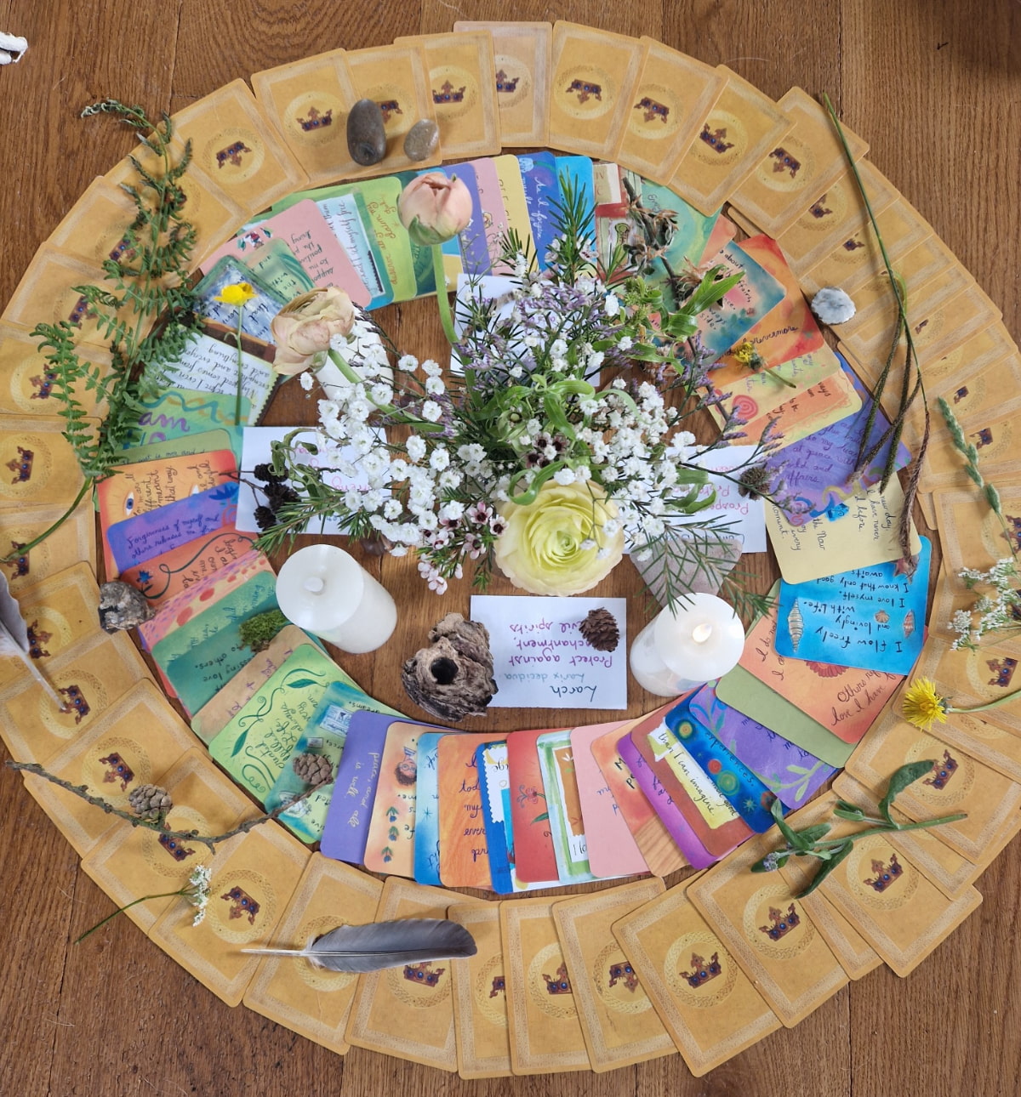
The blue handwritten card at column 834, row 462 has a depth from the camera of 36.6 in.
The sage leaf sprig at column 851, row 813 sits 35.5 in from the camera.
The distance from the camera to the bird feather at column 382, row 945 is 35.1 in.
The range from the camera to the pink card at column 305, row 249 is 37.2 in.
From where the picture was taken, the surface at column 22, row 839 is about 36.8 in away.
